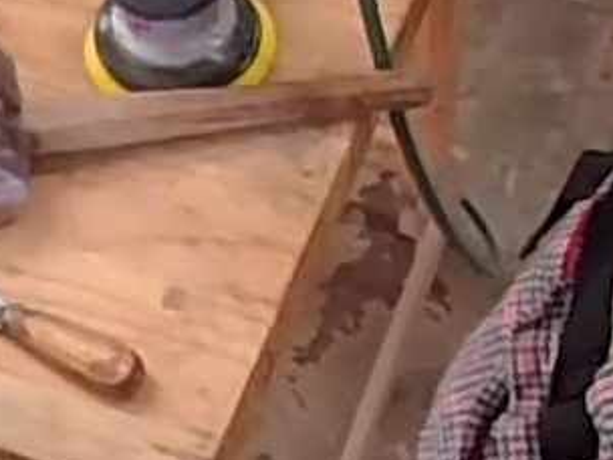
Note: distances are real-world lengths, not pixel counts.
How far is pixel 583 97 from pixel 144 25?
1.20 metres

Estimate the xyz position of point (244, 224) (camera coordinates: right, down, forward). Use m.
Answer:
(-0.036, -0.003, 0.763)

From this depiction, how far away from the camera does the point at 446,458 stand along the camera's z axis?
55.7 centimetres

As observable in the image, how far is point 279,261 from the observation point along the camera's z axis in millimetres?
748

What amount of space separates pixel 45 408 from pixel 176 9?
0.774ft

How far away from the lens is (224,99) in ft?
2.55

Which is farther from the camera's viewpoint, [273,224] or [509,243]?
[509,243]

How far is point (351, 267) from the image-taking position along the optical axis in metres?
1.69

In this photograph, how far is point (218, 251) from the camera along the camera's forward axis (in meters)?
0.75

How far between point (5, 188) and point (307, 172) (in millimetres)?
177

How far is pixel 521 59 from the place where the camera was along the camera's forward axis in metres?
1.92

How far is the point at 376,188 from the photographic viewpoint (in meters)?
1.73

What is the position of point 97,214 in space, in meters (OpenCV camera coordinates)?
(-0.123, -0.009, 0.771)

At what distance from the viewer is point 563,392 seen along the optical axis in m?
0.45

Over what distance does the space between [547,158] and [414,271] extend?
33.8 cm

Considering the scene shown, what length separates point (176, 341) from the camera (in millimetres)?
720

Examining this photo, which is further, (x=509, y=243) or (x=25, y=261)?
(x=509, y=243)

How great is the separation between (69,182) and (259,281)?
0.14 m

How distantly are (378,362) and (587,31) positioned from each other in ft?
2.20

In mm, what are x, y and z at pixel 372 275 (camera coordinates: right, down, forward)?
(85, 58, 1689)
